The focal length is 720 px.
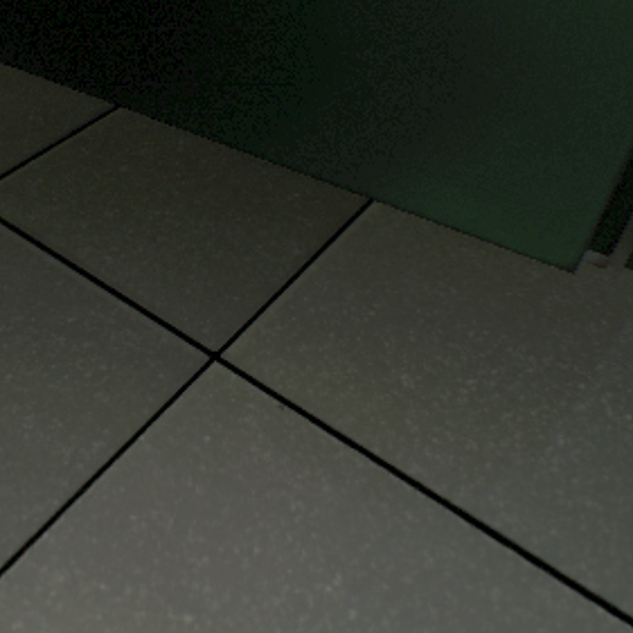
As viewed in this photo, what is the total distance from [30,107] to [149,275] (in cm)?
51

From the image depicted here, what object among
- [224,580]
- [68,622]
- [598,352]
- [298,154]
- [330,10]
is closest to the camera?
[68,622]

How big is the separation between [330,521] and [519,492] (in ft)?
0.67

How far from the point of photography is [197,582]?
723 millimetres

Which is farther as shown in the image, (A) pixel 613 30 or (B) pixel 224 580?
(A) pixel 613 30

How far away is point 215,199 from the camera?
3.64ft

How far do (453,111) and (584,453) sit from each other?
43 cm

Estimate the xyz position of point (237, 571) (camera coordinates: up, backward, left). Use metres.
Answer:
(-0.24, -0.74, 0.08)

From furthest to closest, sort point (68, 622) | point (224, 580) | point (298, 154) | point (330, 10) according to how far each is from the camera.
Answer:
point (298, 154) → point (330, 10) → point (224, 580) → point (68, 622)

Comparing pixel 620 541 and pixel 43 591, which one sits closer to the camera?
pixel 43 591

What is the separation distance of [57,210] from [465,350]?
0.61 m

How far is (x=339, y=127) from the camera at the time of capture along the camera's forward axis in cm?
104

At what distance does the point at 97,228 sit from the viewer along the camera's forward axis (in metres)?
1.03

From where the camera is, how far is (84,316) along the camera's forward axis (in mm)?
919

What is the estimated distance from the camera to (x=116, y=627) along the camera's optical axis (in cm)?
68

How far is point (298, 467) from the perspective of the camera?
82 centimetres

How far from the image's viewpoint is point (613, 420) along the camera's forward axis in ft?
3.04

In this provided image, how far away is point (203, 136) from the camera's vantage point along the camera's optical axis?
116 cm

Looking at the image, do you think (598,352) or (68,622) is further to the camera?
(598,352)

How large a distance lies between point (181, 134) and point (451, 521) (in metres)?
0.76

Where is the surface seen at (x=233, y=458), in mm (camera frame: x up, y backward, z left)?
(-152, -817, 98)

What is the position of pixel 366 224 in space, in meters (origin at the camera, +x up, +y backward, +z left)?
(0.14, -1.11, -0.07)

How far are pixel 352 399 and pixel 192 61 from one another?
1.87ft
